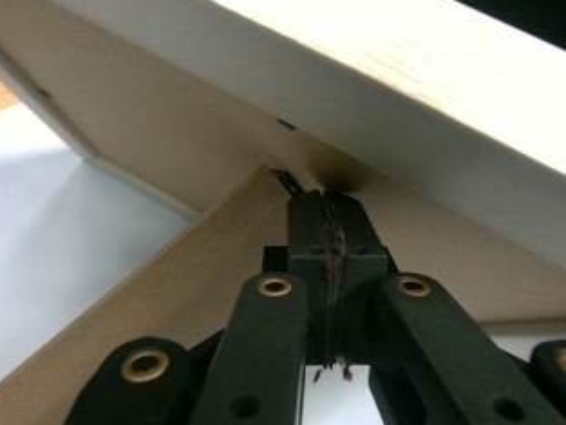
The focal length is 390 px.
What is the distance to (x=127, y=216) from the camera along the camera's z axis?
0.806 feet

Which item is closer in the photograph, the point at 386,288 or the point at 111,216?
the point at 386,288

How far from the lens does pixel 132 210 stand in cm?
24.8

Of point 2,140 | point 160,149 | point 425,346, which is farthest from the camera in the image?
point 2,140

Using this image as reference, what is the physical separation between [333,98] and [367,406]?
188 mm

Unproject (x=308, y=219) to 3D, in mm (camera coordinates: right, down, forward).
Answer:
(6, 2, 96)

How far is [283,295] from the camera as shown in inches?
2.76

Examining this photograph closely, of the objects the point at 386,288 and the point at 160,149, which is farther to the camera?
the point at 160,149

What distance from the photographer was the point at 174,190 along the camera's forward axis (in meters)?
0.242

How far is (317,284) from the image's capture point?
82 mm

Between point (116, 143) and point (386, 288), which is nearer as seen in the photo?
point (386, 288)

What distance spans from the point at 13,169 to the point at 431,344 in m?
0.275

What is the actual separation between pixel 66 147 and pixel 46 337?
0.435 feet

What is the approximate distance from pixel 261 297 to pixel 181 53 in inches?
2.07

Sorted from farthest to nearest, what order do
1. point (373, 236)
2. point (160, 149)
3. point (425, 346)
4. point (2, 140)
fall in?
point (2, 140) → point (160, 149) → point (373, 236) → point (425, 346)

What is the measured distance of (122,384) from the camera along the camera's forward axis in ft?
0.181

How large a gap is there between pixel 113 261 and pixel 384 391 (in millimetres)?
191

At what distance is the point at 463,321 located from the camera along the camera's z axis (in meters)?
0.064

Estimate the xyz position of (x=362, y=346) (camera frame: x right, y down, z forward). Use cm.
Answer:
(1.7, 2.9, 8.4)

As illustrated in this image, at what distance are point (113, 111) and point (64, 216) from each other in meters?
0.091

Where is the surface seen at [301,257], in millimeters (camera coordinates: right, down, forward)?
(4, 9, 81)

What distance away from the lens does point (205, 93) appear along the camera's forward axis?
11.5cm

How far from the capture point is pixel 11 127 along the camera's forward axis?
0.876 ft
